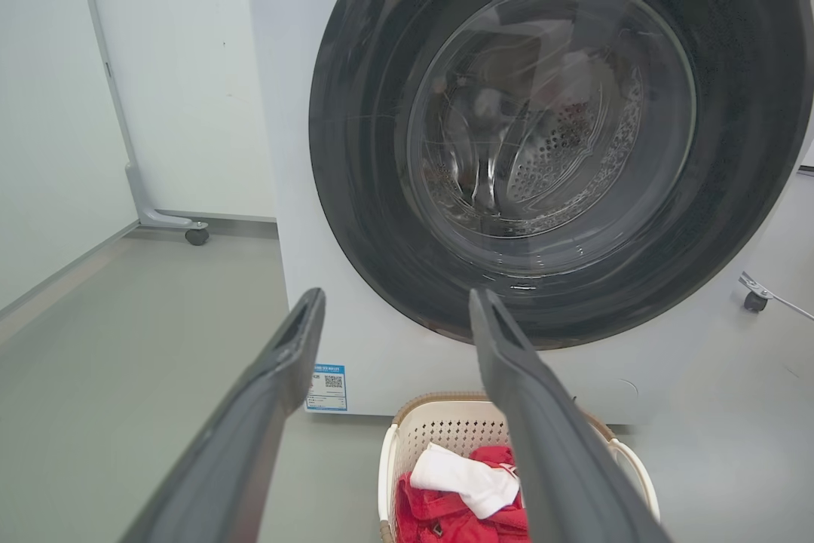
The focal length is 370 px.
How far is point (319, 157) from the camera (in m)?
0.40
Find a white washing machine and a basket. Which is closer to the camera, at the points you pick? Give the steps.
White washing machine: at (536, 148), depth ~ 43.2 cm
Basket: at (456, 419), depth ~ 52.9 cm
Compare the depths: 43.2 < 52.9
Answer: white washing machine
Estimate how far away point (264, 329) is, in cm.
86.5
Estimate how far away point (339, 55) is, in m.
0.34
